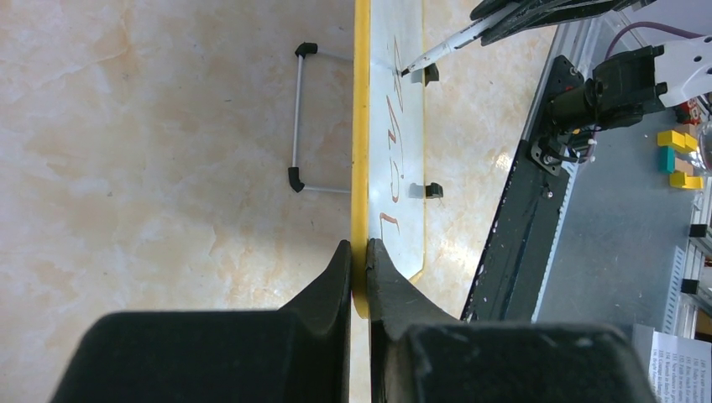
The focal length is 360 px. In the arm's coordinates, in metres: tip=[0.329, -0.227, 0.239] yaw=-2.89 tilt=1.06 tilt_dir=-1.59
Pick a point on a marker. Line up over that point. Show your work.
Marker: pixel (441, 52)
Where the gripper would land: (262, 249)
Offset right in the image ≈ 0.078 m
Offset up in the image ≈ 0.129 m
Image right, in the arm's axes = (cos(yaw), sin(yaw)) = (cos(-2.89), sin(-2.89)) = (-0.969, -0.249)
Image up, in the arm's axes = (-sin(yaw), cos(yaw)) = (0.249, -0.969)
Move = offset right × image right + offset up × image up = 0.078 × (-0.969, -0.249) + 0.129 × (0.249, -0.969) = (-0.043, -0.144) m
Target = tip + move = (0.329, -0.227) + (-0.043, -0.144) = (0.286, -0.371) m
Distance to move = √((-0.043)² + (-0.144)²) = 0.150 m
Already lined up (within 0.02 m)? 0.150 ≥ 0.02, so no
